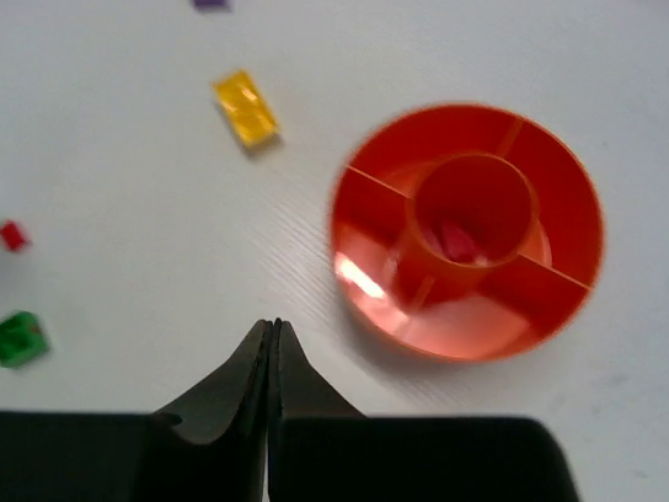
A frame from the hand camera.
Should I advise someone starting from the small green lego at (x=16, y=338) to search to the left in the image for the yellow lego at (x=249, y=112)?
no
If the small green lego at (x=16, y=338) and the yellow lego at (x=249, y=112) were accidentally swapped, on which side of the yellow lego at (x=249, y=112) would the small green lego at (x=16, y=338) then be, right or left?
right
